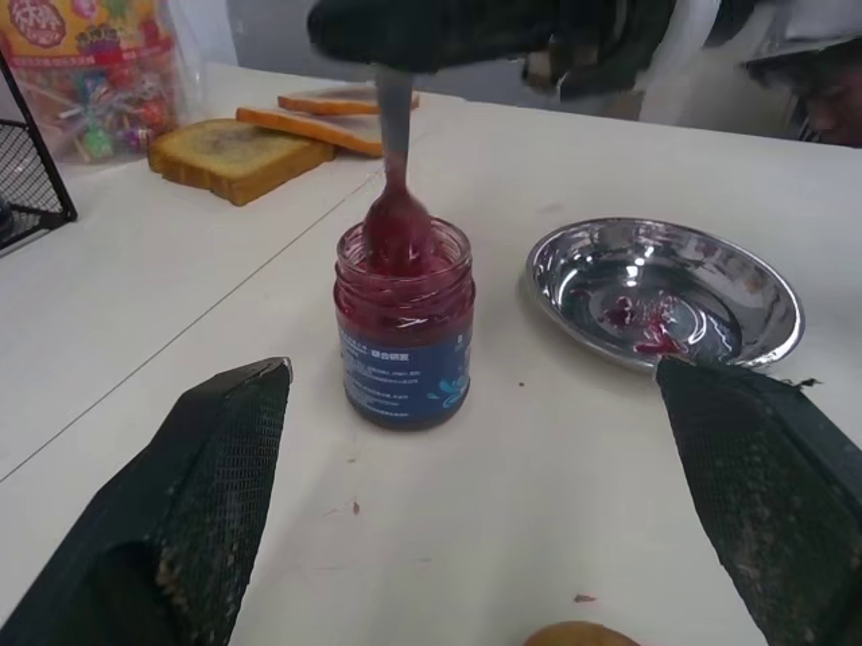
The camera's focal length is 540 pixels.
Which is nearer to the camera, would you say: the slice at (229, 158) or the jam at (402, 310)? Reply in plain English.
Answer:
the jam
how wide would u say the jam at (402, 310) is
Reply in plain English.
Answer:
Maybe 52mm.
